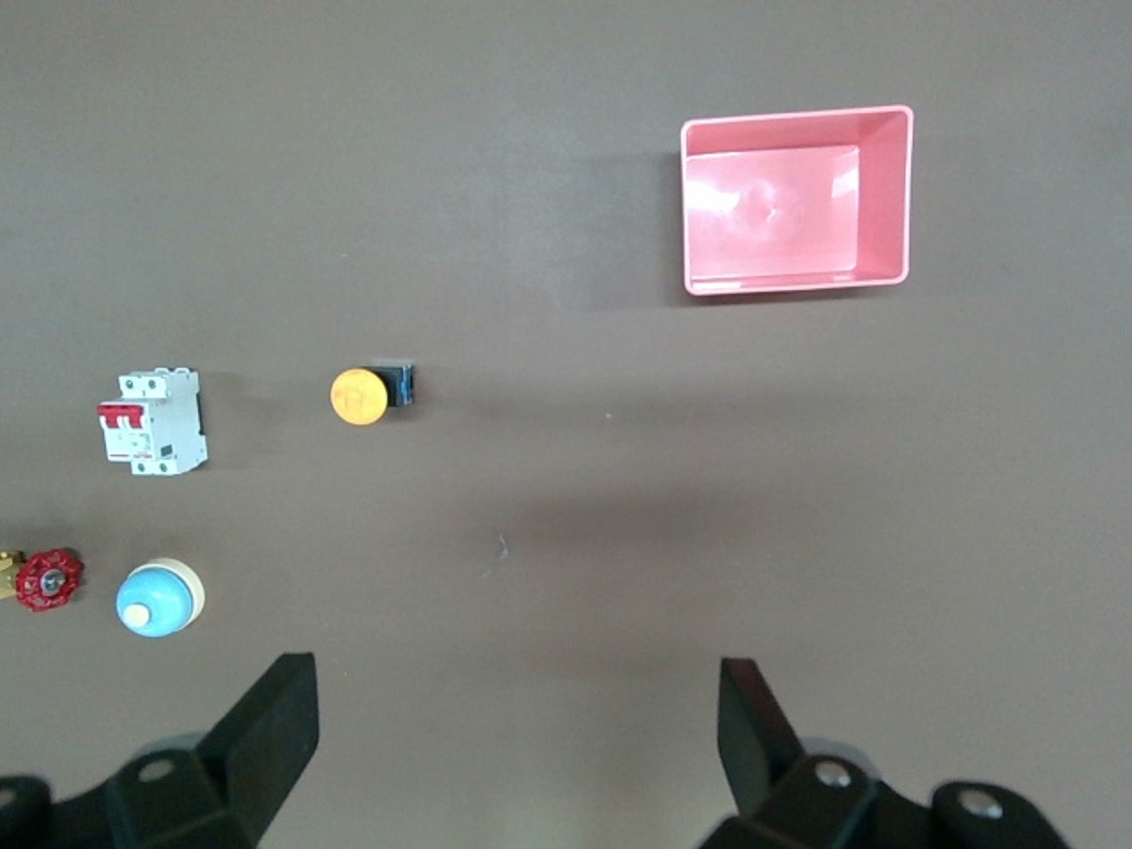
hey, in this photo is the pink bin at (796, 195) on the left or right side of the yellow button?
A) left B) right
B
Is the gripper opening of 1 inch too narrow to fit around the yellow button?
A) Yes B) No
A
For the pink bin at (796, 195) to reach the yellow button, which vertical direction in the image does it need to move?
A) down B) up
A
